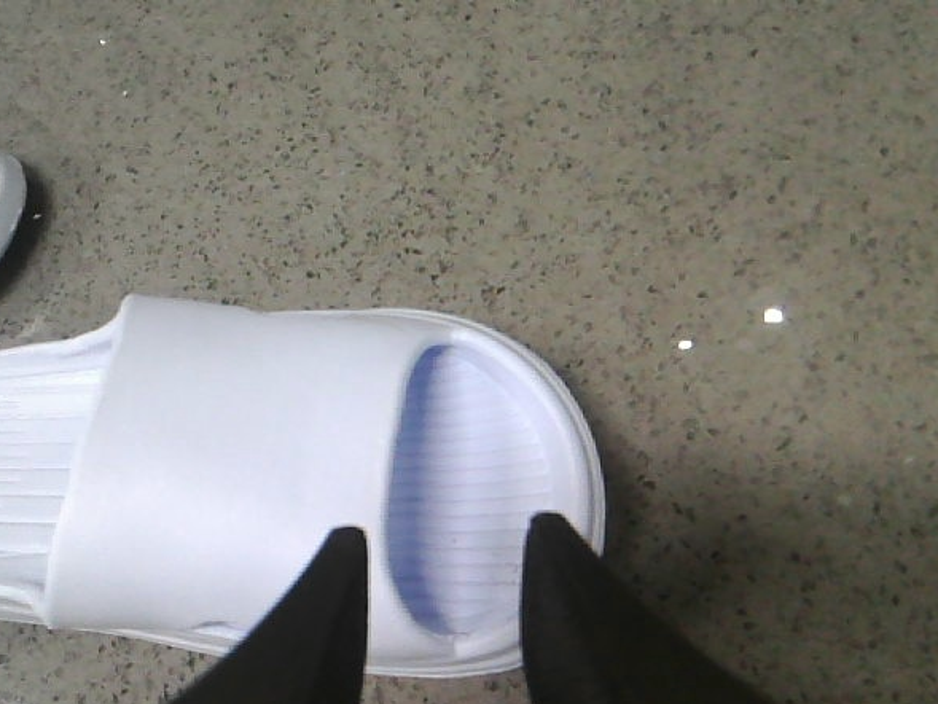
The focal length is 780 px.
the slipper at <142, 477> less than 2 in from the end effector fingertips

No.

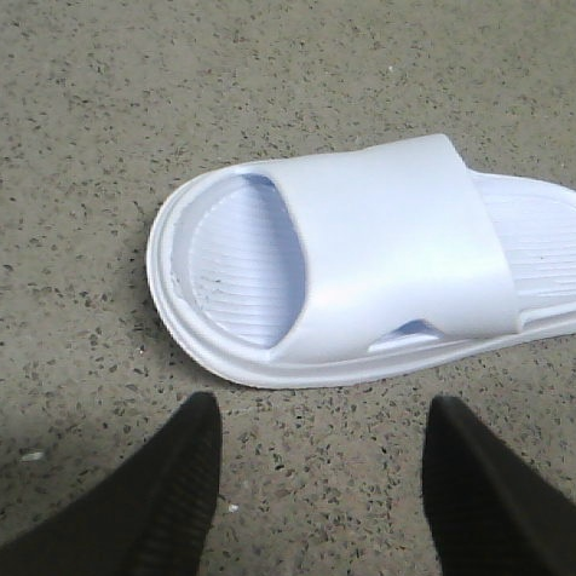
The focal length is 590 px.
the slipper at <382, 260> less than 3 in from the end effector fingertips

No.

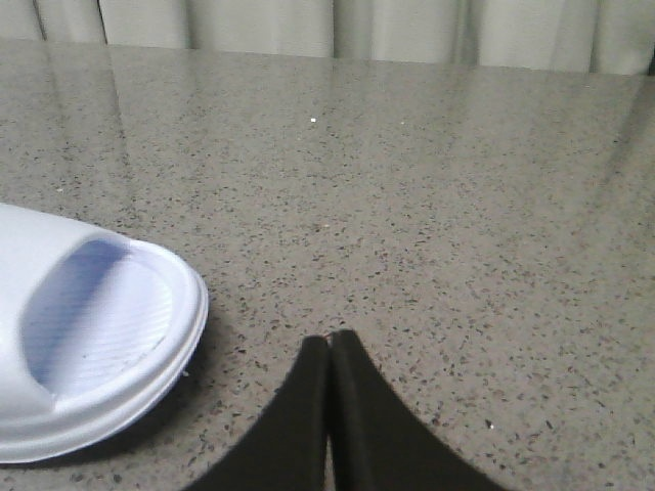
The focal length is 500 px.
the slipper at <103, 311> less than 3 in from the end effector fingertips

No.

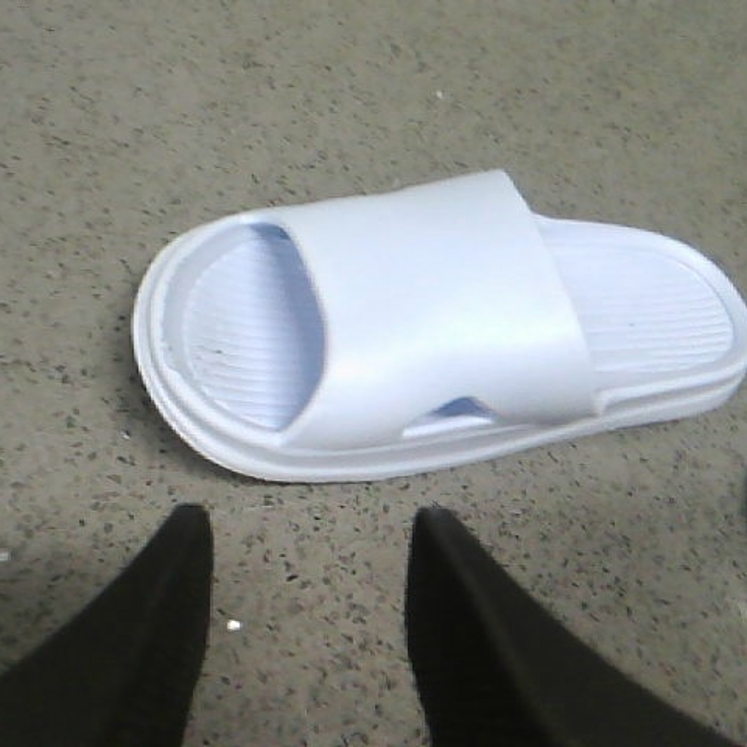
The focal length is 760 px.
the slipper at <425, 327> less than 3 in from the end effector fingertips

No.

